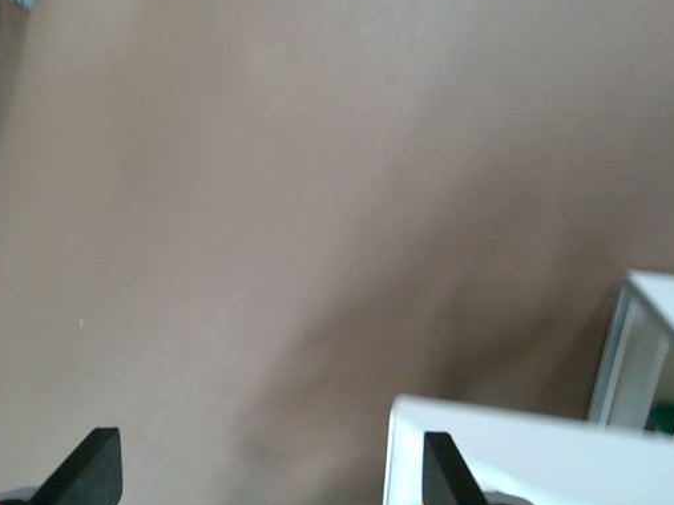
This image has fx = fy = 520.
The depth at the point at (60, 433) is 633 mm.
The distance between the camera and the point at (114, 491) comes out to 143 mm.
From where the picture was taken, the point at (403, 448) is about 278 mm away.
